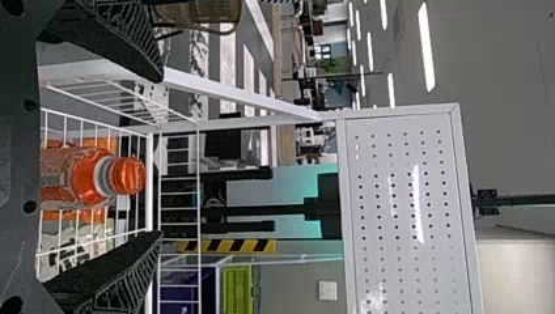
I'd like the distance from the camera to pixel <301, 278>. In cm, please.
Approx. 200.3 centimeters.

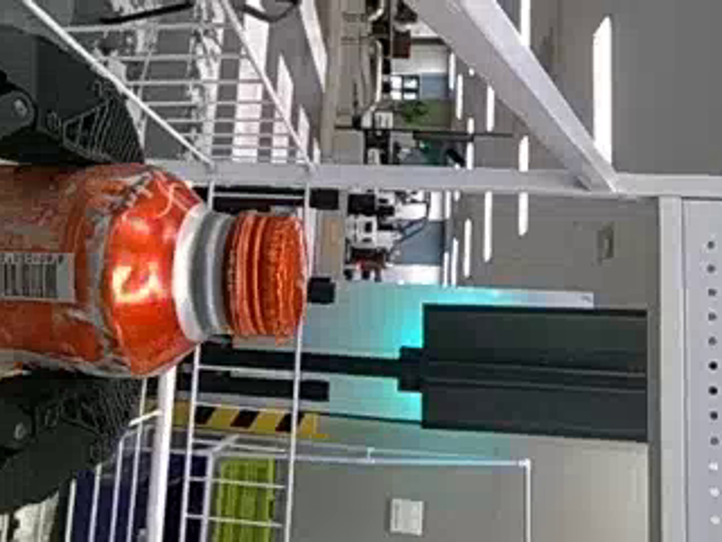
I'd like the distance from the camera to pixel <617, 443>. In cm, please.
Approx. 191.0 centimeters.

